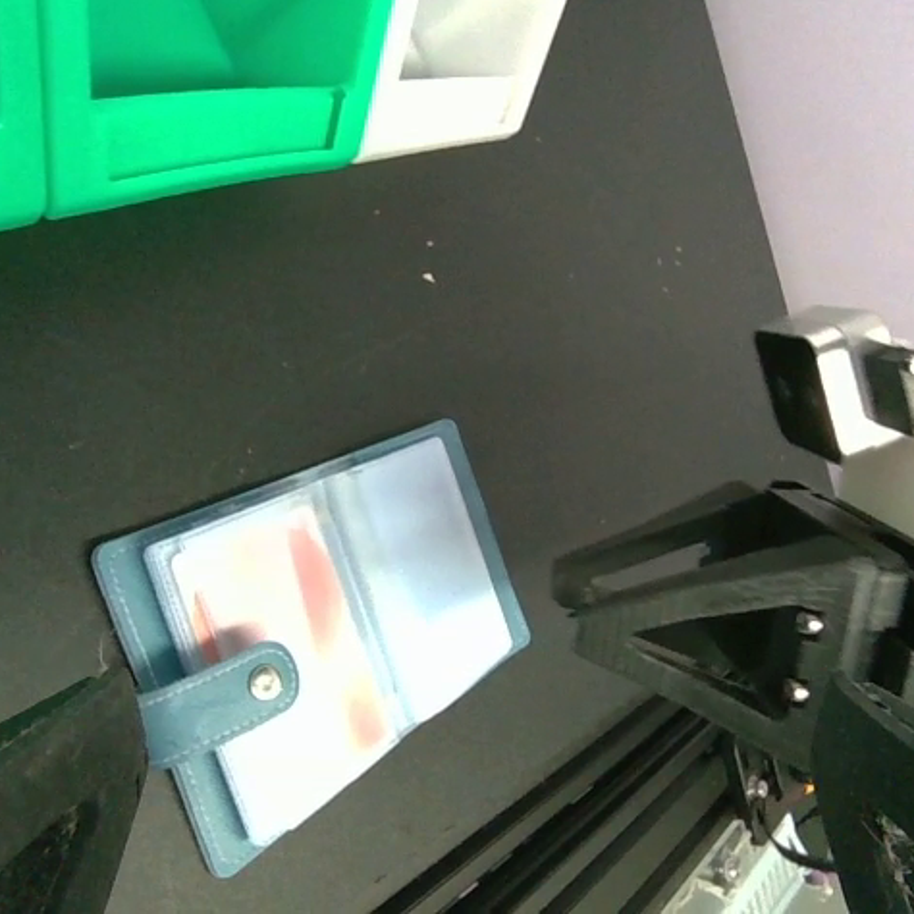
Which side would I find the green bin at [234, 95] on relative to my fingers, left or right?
left
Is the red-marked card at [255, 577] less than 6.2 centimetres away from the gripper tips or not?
no
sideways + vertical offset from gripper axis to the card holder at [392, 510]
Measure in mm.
left 34 millimetres, then down 70 millimetres
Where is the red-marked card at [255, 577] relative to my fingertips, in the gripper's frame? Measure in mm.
left 70 millimetres, then down 63 millimetres, then forward 122 millimetres
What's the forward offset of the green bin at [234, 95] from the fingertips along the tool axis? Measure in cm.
17.1 centimetres
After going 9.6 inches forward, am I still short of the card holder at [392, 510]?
no
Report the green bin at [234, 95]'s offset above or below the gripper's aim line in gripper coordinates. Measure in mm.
up 72 millimetres
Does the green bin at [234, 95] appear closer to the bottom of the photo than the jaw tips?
no
